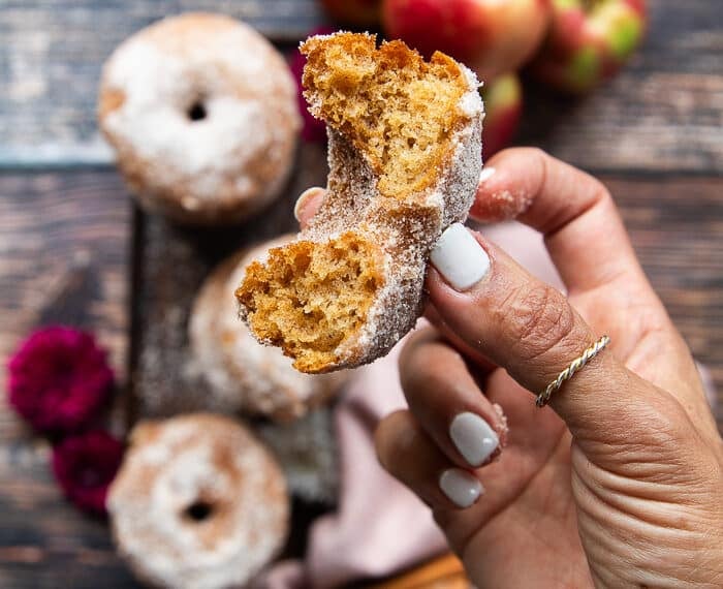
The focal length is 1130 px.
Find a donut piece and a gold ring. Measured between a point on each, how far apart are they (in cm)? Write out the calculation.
Donut piece: at (370, 200), depth ≈ 25.0 cm
Gold ring: at (571, 370), depth ≈ 25.1 cm
Difference in the image plane ≈ 5.8 cm
Depth difference = 25.1 - 25.0 = 0.1 cm
Straight-line distance = sqrt(difference in the image plane^2 + depth difference^2) = sqrt(5.8^2 + 0.1^2) = 5.8 cm
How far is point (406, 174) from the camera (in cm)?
24.6
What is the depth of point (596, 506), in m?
0.269
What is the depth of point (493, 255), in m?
0.251
